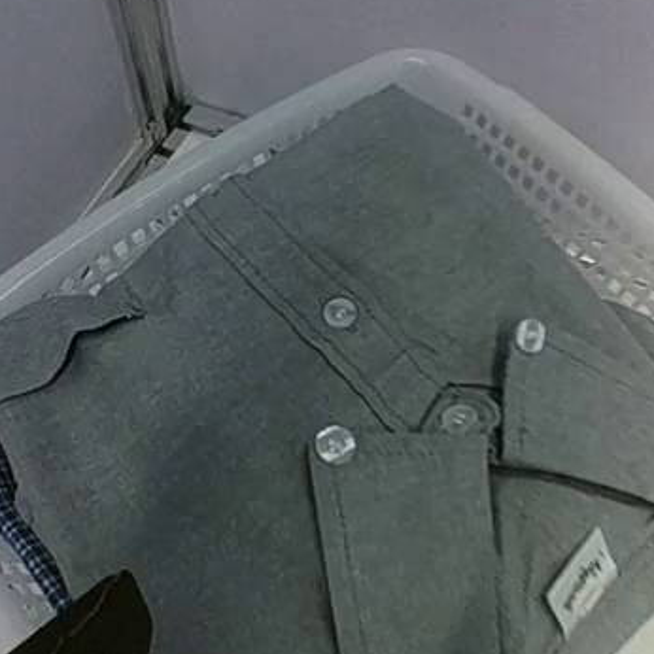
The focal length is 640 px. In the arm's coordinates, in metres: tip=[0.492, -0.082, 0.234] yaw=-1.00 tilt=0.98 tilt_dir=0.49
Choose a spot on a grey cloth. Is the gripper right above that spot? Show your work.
Grey cloth: pixel (365, 590)
Going straight down, the gripper lands at: (375, 625)
Error right in the image ≈ -0.003 m
Error up in the image ≈ 0.010 m
Image right, in the arm's axes = (cos(yaw), sin(yaw)) = (cos(-1.00), sin(-1.00)) = (0.540, -0.841)
Image up, in the arm's axes = (-sin(yaw), cos(yaw)) = (0.841, 0.540)
Move = error right · image right + error up · image up = -0.003 · (0.540, -0.841) + 0.010 · (0.841, 0.540) = (0.007, 0.008) m
New position = tip + move = (0.492, -0.082) + (0.007, 0.008) = (0.499, -0.074) m
Length of the move = √(0.007² + 0.008²) = 0.011 m
Lined up (within 0.02 m)? 0.011 < 0.02, so yes
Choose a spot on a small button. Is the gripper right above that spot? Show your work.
Small button: pixel (333, 443)
Going straight down, the gripper lands at: (375, 625)
Error right in the image ≈ -0.013 m
Error up in the image ≈ 0.054 m
Image right, in the arm's axes = (cos(yaw), sin(yaw)) = (cos(-1.00), sin(-1.00)) = (0.540, -0.841)
Image up, in the arm's axes = (-sin(yaw), cos(yaw)) = (0.841, 0.540)
Move = error right · image right + error up · image up = -0.013 · (0.540, -0.841) + 0.054 · (0.841, 0.540) = (0.038, 0.040) m
New position = tip + move = (0.492, -0.082) + (0.038, 0.040) = (0.530, -0.042) m
Length of the move = √(0.038² + 0.040²) = 0.055 m
Lined up (within 0.02 m)? 0.055 ≥ 0.02, so no
